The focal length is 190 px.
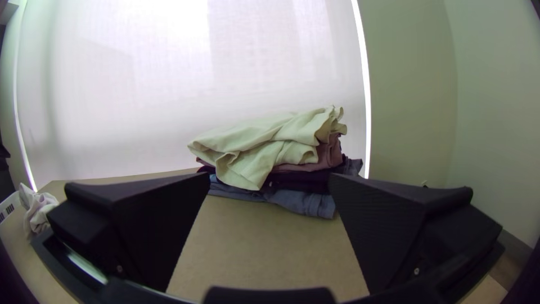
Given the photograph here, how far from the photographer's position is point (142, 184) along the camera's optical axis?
61 millimetres

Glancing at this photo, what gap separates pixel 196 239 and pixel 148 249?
0.244 metres

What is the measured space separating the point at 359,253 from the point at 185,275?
0.736 ft

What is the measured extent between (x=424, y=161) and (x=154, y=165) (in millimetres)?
889

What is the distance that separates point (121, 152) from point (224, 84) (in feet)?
1.464

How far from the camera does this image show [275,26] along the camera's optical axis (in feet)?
1.882

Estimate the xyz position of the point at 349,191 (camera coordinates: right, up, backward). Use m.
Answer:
(0.038, -0.030, -0.083)

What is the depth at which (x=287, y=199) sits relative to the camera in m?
0.302

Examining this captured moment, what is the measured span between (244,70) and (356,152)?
531 mm

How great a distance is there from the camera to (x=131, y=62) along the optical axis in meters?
0.491

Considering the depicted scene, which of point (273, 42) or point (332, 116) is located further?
point (273, 42)

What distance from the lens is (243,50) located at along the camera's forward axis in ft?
1.864

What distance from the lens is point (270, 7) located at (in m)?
0.556

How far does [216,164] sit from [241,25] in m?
0.445

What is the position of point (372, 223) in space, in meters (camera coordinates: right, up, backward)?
(0.040, -0.037, -0.062)

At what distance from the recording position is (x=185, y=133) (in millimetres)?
572

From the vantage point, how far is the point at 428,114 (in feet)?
1.431

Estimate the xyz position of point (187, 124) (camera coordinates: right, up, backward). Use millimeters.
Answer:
(-263, 14, -569)

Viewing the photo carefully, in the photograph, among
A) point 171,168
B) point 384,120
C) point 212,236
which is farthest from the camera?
point 384,120

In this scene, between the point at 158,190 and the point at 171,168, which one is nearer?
the point at 158,190

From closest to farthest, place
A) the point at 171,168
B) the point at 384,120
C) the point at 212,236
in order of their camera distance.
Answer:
the point at 212,236 < the point at 171,168 < the point at 384,120

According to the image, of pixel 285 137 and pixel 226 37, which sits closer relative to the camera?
pixel 285 137

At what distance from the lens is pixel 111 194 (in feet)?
0.141
